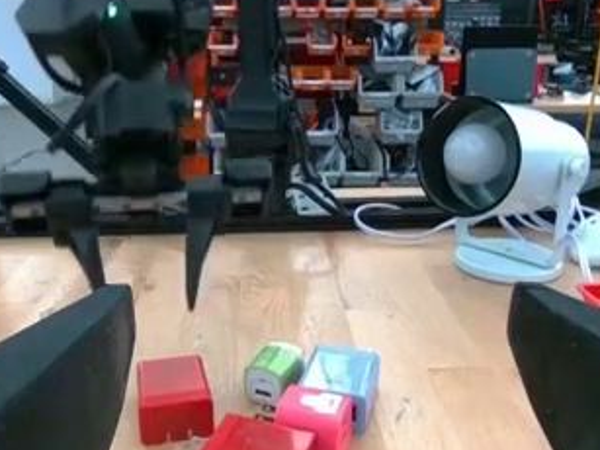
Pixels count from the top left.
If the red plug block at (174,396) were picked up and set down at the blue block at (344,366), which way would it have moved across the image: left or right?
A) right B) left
A
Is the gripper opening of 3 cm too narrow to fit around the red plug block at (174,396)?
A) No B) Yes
B
